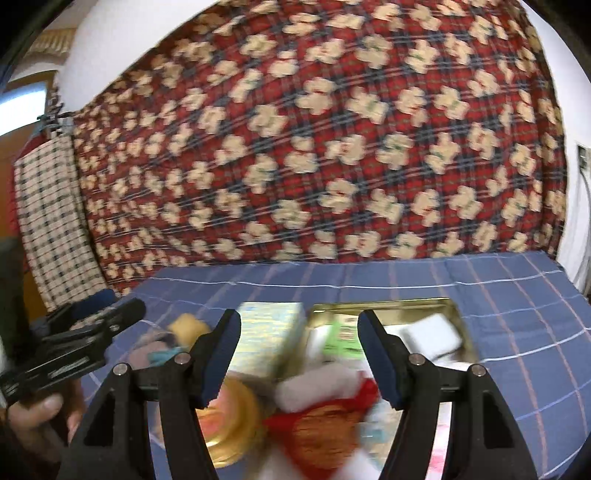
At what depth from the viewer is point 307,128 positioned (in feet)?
1.26

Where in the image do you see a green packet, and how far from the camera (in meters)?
(344, 336), 0.252 meters

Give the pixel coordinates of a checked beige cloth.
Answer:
[48, 222]

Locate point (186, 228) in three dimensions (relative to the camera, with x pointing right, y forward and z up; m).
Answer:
(-0.307, 0.569, 0.072)

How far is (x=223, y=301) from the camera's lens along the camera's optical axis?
44.2 centimetres

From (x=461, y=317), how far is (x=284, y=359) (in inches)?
8.35

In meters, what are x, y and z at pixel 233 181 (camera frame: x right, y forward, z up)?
(-0.142, 0.467, 0.161)

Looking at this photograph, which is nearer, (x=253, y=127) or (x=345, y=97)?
(x=345, y=97)

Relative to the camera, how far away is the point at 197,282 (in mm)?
546

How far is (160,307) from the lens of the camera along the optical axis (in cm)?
45.2

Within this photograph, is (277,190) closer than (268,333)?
No

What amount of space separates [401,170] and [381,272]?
0.682 feet

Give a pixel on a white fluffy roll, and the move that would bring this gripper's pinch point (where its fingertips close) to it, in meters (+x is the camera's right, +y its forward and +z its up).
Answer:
[314,388], offset (0.014, 0.052, -0.086)

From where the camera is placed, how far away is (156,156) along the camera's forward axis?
48.7 centimetres

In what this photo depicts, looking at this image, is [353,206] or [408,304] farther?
[353,206]

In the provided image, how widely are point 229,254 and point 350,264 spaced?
12.08 inches

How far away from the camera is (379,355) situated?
3.29 inches

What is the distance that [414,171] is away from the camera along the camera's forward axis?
0.38 meters

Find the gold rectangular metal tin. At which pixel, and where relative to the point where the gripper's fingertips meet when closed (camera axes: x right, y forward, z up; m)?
(384,305), offset (0.112, 0.149, -0.030)

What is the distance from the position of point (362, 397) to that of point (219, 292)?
0.38 meters

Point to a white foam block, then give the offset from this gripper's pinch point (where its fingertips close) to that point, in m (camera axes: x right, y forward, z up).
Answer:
(432, 332), offset (0.155, 0.091, -0.055)

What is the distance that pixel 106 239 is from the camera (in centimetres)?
73.6
